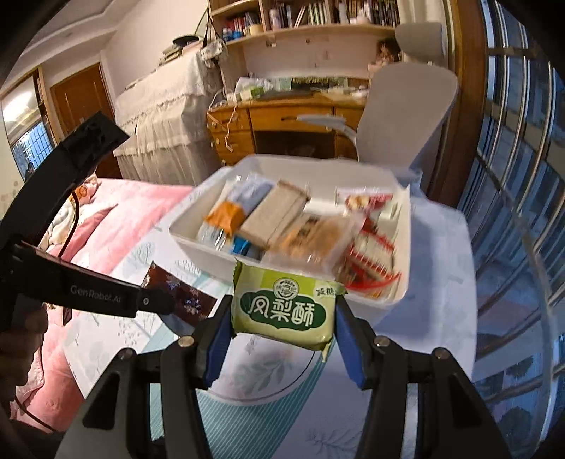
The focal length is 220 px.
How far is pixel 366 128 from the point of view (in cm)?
77.1

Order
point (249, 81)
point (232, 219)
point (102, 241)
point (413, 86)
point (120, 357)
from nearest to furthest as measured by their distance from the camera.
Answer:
point (120, 357), point (232, 219), point (413, 86), point (102, 241), point (249, 81)

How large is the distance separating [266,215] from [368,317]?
18.9 cm

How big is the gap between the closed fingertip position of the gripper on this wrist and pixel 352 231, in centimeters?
15.6

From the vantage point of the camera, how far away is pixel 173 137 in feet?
4.261

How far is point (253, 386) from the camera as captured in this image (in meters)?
0.207

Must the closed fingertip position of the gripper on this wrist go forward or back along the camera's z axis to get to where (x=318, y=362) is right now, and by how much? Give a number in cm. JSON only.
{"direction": "forward", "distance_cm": 9.0}

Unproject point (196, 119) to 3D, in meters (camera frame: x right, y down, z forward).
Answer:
(-0.598, -0.846, 1.235)

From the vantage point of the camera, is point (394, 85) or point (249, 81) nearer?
point (394, 85)

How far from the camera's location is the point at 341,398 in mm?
184

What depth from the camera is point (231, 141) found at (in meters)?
1.262

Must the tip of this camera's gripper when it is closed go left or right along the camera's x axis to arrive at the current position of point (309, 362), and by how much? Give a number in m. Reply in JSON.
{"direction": "right", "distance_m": 0.029}

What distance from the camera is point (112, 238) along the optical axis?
66.9 cm

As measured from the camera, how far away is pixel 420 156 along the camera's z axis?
1.628 feet

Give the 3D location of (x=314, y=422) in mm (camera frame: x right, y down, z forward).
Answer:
(33, 193, 169)

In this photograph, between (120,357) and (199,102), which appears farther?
(199,102)

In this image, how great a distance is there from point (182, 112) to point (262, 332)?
1.531m

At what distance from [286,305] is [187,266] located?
294mm

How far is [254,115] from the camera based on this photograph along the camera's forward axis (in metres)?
1.074

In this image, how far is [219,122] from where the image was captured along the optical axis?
1.179 m

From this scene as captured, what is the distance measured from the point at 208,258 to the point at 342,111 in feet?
3.121

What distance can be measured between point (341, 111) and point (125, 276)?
105.1cm

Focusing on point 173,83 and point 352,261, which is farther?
point 173,83

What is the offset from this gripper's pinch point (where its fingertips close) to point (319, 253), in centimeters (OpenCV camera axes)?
(3.8, -2.4, 10.2)

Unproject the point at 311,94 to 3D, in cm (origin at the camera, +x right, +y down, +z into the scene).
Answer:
(16.3, -84.8, 102.2)

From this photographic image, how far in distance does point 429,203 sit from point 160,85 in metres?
1.922

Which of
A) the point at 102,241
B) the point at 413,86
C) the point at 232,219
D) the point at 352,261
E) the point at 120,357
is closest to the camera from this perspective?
the point at 120,357
